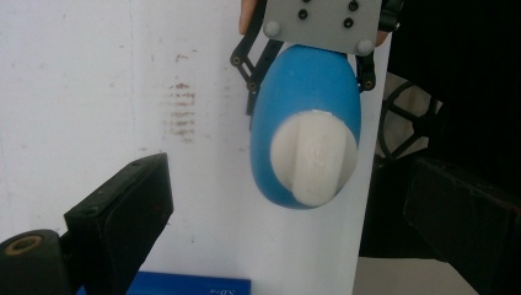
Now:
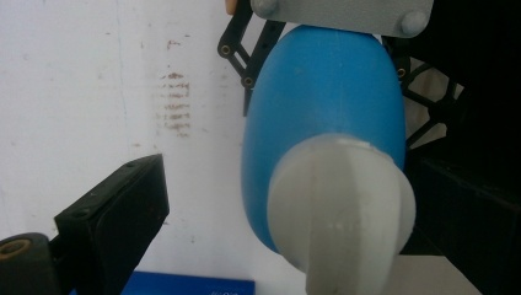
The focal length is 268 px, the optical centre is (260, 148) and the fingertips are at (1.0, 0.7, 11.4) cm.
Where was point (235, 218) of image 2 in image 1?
[234, 218]
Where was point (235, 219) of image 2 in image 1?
[234, 219]
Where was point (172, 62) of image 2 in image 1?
[180, 73]
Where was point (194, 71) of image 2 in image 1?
[200, 83]
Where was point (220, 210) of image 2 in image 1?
[220, 211]
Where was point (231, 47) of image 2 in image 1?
[241, 58]
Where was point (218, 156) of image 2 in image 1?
[219, 160]
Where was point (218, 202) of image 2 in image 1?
[218, 203]
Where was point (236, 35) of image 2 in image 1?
[245, 49]
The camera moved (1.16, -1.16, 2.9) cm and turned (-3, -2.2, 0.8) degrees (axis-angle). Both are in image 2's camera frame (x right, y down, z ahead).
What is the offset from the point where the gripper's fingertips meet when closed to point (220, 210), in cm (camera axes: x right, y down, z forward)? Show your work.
Match in image 1: (220, 211)
Lens distortion: small
Without the rotation = (220, 211) rotated by (3, 2.2, -0.8) degrees = (232, 197)
Disparity in y = 197 - 210 = -13 px
Pixels from centre = 197 - 148 = 49 px
Depth = (focal length × move down - pixels from centre × move ahead) / disparity = (268 × (-1.16) - 49 × 2.9) / (-13) = (-310.88 - 142.1) / (-13) = -452.98 / (-13) = 34.8 cm
Right of the camera = (x - centre x) × depth / focal length = (220 - 260) × 34.8 / 268 = -5.2 cm
Down from the camera = (y - centre y) × depth / focal length = (210 - 148) × 34.8 / 268 = 8.1 cm
Offset = (right, down, depth) - fingertips = (-5.2, 8.1, 34.8) - (1.0, 0.7, 11.4) = (-6.2, 7.4, 23.4) cm
Would closing now pinch that exact spot? no
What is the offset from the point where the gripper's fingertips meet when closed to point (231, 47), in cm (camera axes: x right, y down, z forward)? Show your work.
Match in image 1: (241, 58)
Lens distortion: small
Without the rotation = (241, 58) rotated by (3, 2.2, -0.8) degrees = (250, 43)
Disparity in x = 250 - 231 = 19 px
Pixels from centre = 250 - 260 = -10 px
Depth = (focal length × move right - pixels from centre × move ahead) / disparity = (268 × 1.16 - (-10) × 2.9) / 19 = (310.88 - (-29)) / 19 = 339.88 / 19 = 17.9 cm
Right of the camera = (x - centre x) × depth / focal length = (231 - 260) × 17.9 / 268 = -1.9 cm
Down from the camera = (y - centre y) × depth / focal length = (47 - 148) × 17.9 / 268 = -6.7 cm
Offset = (right, down, depth) - fingertips = (-1.9, -6.7, 17.9) - (1.0, 0.7, 11.4) = (-2.9, -7.4, 6.5) cm
Would closing now pinch that exact spot? no
